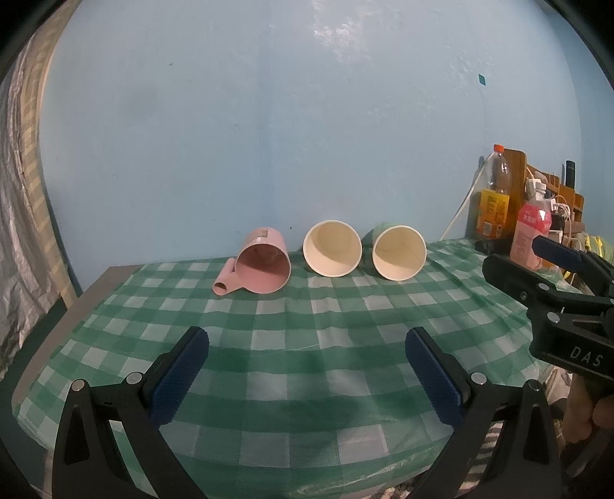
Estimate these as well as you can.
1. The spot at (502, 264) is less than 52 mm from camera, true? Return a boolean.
false
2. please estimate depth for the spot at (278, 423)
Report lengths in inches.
5.8 in
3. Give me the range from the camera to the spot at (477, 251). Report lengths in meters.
0.442 m
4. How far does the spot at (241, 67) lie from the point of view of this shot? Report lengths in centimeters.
30.0 cm
